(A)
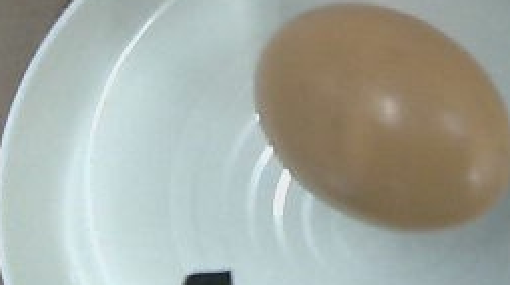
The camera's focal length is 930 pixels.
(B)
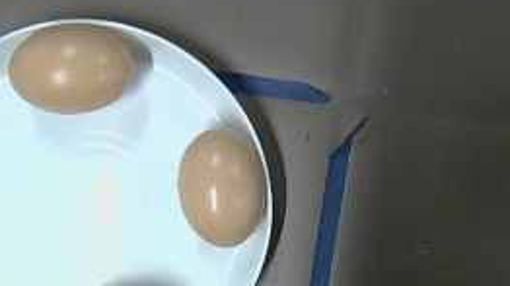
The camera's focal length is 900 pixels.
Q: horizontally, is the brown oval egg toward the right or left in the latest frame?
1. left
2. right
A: 1
